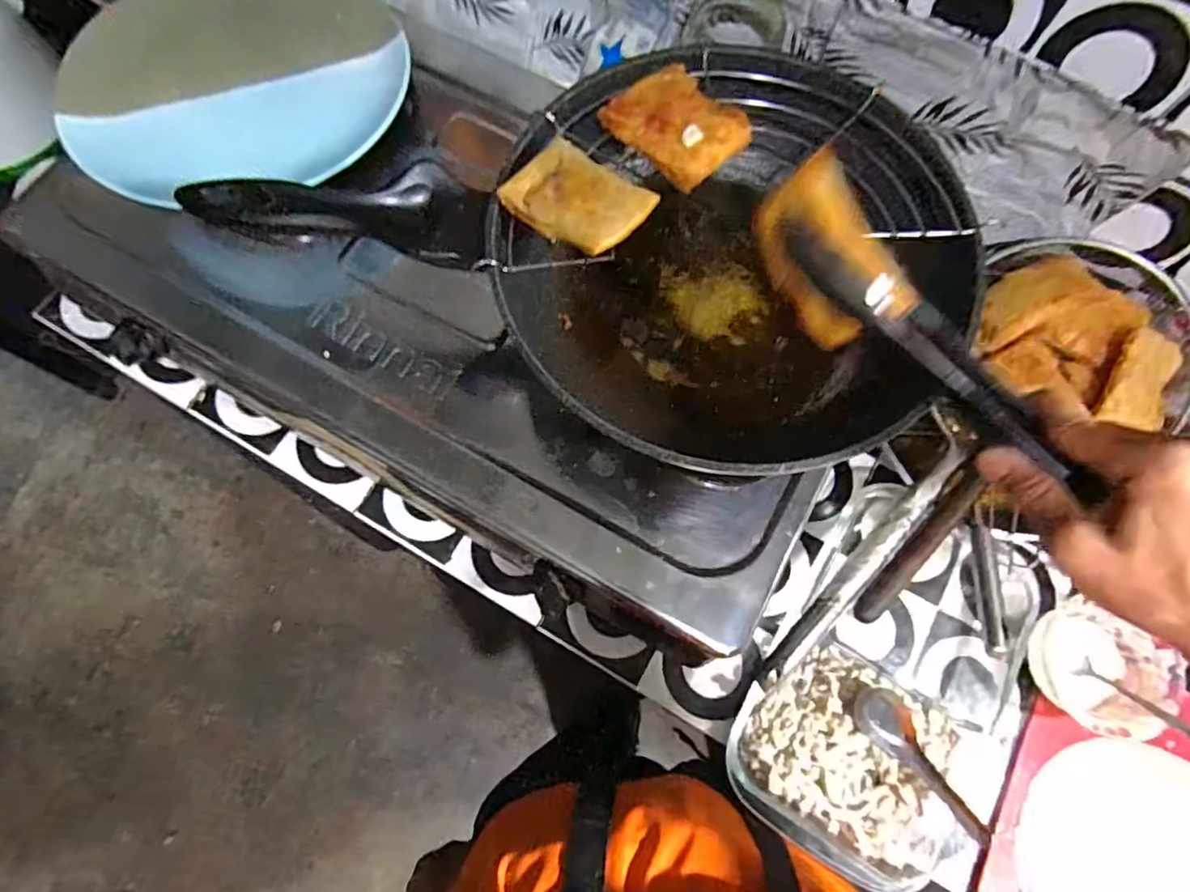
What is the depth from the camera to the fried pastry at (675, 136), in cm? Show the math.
Opposite edges: (626, 88), (722, 166)
Actual size across the view ≈ 7.9 cm
Size in the image = √((722 - 626)² + (166 - 88)²) = 124 px
Focal length ≈ 610 px
Distance = focal length × actual size / size in the image = 610 × 7.9 / 124 = 38.9 cm
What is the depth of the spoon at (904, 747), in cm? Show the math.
Opposite edges: (853, 702), (990, 835)
Actual size across the view ≈ 14.5 cm
Size in the image = √((990 - 853)² + (835 - 702)²) = 191 px
Distance = focal length × actual size / size in the image = 610 × 14.5 / 191 = 46.3 cm
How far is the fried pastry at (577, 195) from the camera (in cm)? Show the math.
Opposite edges: (521, 169), (632, 233)
Actual size across the view ≈ 7.8 cm
Size in the image = √((632 - 521)² + (233 - 169)²) = 128 px
Distance = focal length × actual size / size in the image = 610 × 7.8 / 128 = 37.2 cm
